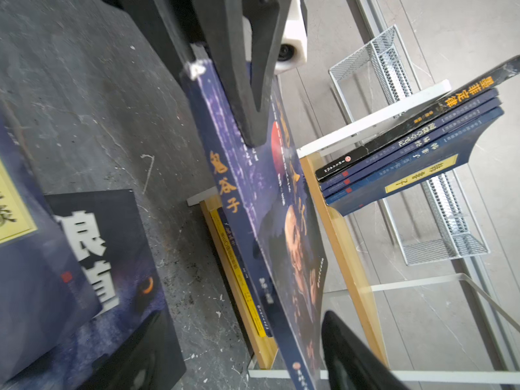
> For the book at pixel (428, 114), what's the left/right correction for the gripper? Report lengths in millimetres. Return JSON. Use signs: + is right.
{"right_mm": 192}
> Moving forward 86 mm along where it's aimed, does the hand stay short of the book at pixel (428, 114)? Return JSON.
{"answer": true}
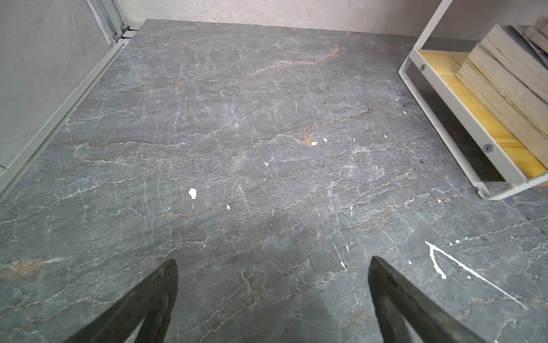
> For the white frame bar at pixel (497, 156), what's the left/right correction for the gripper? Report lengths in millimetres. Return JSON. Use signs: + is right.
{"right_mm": 198}
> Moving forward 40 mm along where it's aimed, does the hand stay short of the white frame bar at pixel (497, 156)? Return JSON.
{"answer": true}
